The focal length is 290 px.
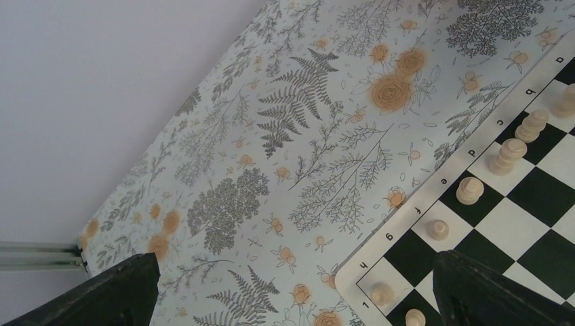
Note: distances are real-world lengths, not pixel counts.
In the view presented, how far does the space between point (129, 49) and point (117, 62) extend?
0.074 feet

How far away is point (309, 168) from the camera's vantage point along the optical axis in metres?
0.34

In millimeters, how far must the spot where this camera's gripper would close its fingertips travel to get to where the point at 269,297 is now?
250

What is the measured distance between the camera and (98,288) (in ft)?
0.23

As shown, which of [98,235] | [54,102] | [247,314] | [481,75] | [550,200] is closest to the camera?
[550,200]

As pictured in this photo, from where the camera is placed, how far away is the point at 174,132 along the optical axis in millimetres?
461

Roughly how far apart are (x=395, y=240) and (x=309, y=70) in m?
0.23

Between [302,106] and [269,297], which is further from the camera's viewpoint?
[302,106]

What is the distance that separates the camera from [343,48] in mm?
370

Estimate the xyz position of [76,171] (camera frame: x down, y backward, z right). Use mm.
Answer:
(14, -435, -317)

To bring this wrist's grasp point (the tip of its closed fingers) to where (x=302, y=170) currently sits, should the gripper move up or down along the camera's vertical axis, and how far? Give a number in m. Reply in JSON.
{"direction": "up", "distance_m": 0.024}

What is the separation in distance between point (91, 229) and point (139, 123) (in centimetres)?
19.5

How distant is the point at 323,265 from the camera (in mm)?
303

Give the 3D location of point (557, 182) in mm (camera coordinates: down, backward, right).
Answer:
(17, -239, 222)

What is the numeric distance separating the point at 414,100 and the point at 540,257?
176mm

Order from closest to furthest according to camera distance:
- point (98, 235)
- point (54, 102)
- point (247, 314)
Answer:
point (247, 314), point (54, 102), point (98, 235)

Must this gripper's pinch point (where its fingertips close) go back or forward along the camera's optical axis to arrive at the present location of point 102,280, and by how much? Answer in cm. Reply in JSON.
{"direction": "back", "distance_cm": 2.3}

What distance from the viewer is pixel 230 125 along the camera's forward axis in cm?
41.4

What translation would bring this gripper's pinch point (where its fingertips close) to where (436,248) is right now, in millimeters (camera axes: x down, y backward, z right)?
(43, -168, 132)

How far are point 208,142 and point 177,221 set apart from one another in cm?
11.7

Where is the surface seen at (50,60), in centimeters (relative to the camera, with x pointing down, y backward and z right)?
(-11.6, -33.0, -27.1)

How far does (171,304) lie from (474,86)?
42.8 cm

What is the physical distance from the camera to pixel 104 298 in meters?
0.07

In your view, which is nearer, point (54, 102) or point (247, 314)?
point (247, 314)

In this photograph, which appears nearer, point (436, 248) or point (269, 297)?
point (436, 248)

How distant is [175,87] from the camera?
456 millimetres

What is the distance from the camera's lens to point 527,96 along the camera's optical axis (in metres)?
0.27
